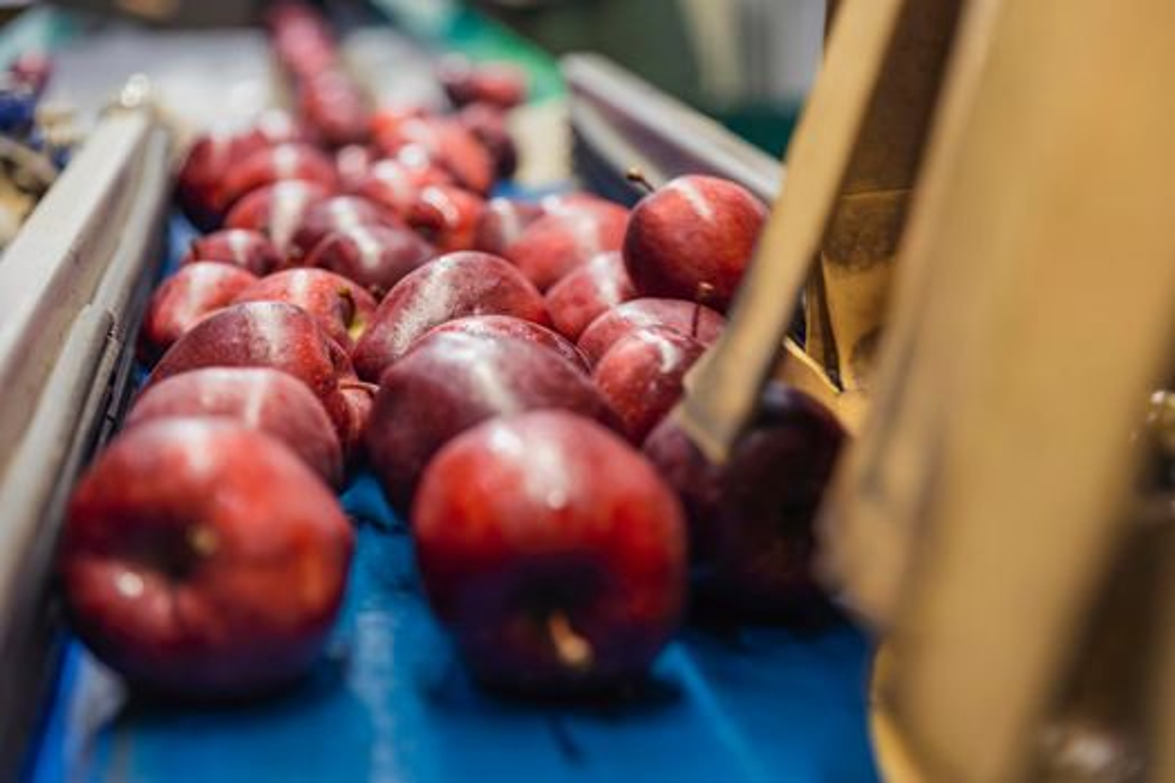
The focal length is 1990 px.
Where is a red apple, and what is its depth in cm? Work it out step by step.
Location: (204, 560)
Edges: (74, 493), (332, 623)
Size in the image = sqrt((332 - 74)^2 + (623 - 493)^2) = 289 px
Physical size ≈ 7.5 cm
Distance from the camera = focal length * physical size / size in the image = 1990 * 7.5 / 289 = 51.6 cm
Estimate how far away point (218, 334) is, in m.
0.611
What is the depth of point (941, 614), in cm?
46.7
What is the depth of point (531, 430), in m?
0.529
